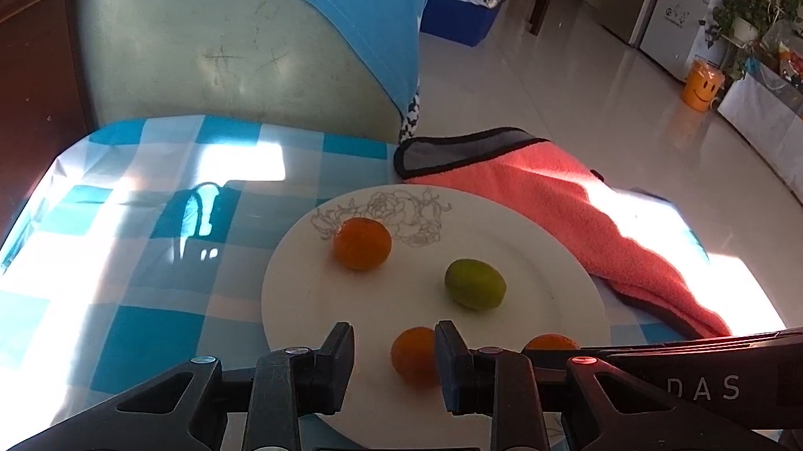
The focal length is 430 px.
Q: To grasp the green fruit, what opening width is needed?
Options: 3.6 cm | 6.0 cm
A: 3.6 cm
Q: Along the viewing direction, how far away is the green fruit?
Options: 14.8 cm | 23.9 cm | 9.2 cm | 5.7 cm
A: 23.9 cm
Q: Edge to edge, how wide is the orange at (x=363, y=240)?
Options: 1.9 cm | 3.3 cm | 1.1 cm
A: 3.3 cm
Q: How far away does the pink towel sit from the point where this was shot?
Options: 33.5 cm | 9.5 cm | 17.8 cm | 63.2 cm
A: 33.5 cm
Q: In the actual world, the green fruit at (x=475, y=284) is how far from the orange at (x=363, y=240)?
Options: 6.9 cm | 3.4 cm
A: 6.9 cm
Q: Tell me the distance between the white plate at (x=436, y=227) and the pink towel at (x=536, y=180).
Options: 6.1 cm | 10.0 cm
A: 10.0 cm
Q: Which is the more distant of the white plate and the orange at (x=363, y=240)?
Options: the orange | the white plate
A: the white plate
